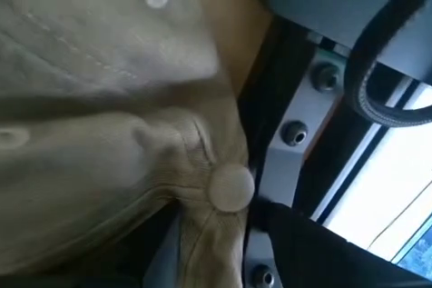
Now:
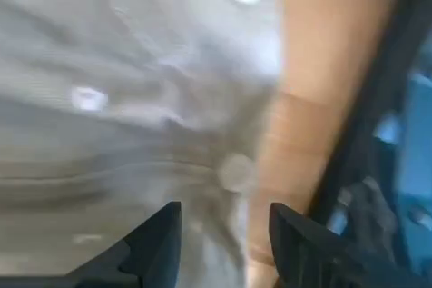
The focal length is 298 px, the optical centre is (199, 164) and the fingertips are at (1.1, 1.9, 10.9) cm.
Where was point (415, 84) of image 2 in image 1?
[274, 150]
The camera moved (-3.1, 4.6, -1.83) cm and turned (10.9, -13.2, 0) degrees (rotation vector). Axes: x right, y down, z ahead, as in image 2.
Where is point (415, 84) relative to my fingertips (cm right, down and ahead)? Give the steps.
Match in image 1: (274, 150)
Lens distortion: small
Without the rotation = (274, 150) rotated by (-10.9, 13.2, 0) degrees = (354, 209)
Shift in y = 209 - 84 = 125 px
Pixels from centre = 209 - 164 = 45 px
Depth = (focal length * move down - pixels from centre * move ahead) / shift = (298 * 4.6 - 45 * (-1.83)) / 125 = (1370.8 - (-82.35)) / 125 = 1453.15 / 125 = 11.6 cm
Right of the camera = (x - centre x) * depth / focal length = (415 - 199) * 11.6 / 298 = 8.4 cm
Down from the camera = (y - centre y) * depth / focal length = (84 - 164) * 11.6 / 298 = -3.1 cm
Offset = (right, down, depth) - fingertips = (8.4, -3.1, 11.6) - (1.1, 1.9, 10.9) = (7.3, -5.0, 0.7) cm
Between the fingers? no
